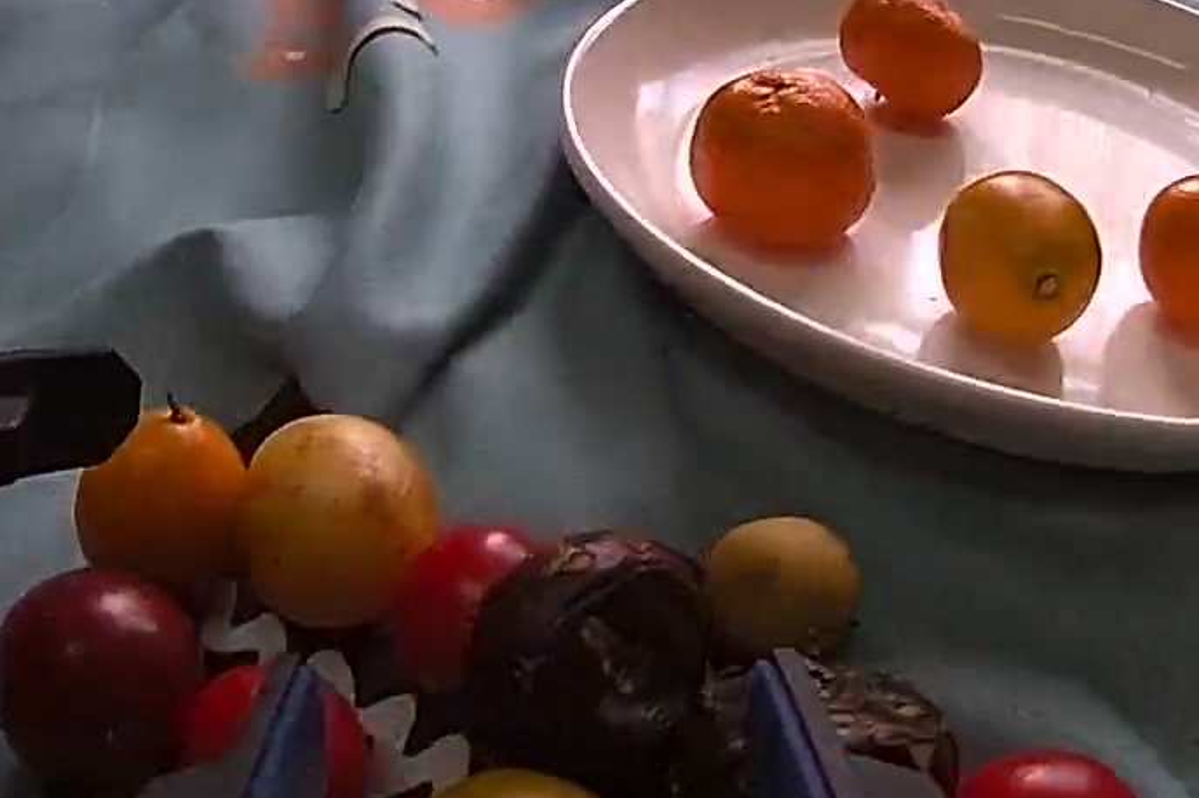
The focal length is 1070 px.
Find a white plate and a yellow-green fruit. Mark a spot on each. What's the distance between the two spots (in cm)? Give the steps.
White plate: pixel (1114, 93), depth ≈ 31.1 cm
Yellow-green fruit: pixel (776, 581), depth ≈ 16.5 cm
Difference across the image ≈ 20.3 cm
Depth difference = 31.1 - 16.5 = 14.6 cm
Straight-line distance = √(difference across the image² + depth difference²) = √(20.3² + 14.6²) = 25.0 cm
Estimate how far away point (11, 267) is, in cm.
28.8
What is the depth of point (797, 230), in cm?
24.3
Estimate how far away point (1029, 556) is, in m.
0.185
